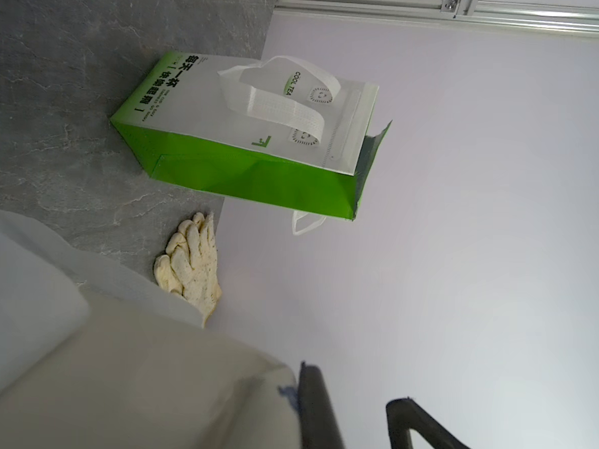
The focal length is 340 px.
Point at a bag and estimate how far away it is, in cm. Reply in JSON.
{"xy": [253, 129], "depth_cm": 33.2}
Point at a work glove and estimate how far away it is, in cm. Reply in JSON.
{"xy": [186, 269], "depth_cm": 56.0}
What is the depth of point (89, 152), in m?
0.36
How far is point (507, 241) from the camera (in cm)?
62.9
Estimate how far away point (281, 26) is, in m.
0.78
